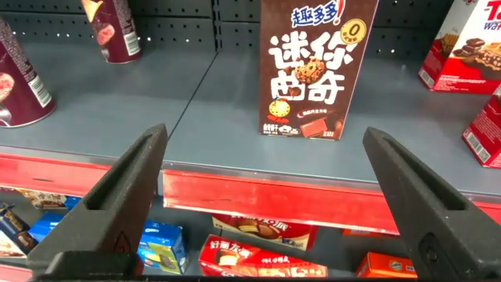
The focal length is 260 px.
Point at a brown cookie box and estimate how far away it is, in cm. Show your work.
Position in the image: (314, 66)
Opposite edges: (261, 66), (358, 69)
Size in pixels = sqrt((358 - 261)**2 + (69 - 66)**2) = 97 px
Real size ~ 8.3 cm
Depth = focal length * real size / size in pixels = 260 * 8.3 / 97 = 22.2 cm
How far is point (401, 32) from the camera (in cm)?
39.1
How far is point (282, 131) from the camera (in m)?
0.273
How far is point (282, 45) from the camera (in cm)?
21.2
